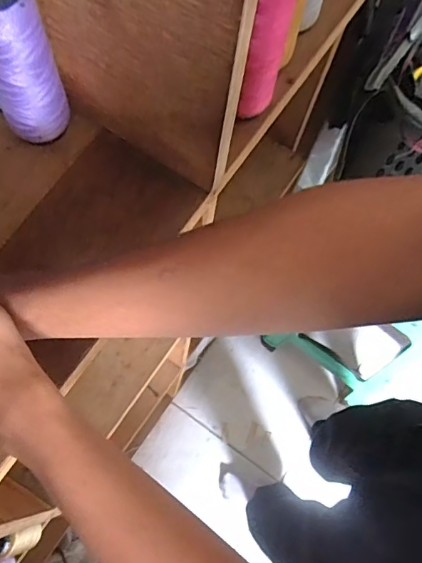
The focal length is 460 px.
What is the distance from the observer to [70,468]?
0.205 meters

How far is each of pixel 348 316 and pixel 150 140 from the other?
0.215m

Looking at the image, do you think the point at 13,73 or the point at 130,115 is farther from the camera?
the point at 130,115

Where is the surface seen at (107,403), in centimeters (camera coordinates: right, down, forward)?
(-14.3, 16.8, 60.6)

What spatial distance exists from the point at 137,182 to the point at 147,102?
61 mm

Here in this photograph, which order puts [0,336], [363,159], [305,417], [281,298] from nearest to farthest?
1. [0,336]
2. [281,298]
3. [363,159]
4. [305,417]

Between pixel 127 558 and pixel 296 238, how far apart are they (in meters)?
0.175

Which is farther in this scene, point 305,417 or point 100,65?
point 305,417

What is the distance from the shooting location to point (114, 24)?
31.2 cm

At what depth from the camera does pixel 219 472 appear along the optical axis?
3.955 feet

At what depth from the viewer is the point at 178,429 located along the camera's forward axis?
1.219 meters

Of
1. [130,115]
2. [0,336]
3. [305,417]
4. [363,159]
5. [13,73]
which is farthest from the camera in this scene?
[305,417]

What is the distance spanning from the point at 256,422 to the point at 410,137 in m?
0.837

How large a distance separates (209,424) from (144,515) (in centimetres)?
107.7

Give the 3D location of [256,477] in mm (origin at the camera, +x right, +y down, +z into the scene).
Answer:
(127, 540, 1200)

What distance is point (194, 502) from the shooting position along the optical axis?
3.873 ft

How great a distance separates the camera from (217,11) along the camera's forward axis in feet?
0.868

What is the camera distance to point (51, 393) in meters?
0.225

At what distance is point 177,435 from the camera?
3.987 ft

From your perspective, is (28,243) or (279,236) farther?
(28,243)

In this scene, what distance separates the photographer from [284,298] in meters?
0.255

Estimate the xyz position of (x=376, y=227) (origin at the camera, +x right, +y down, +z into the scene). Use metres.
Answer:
(0.077, -0.023, 0.236)

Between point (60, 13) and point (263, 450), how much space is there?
1147 mm
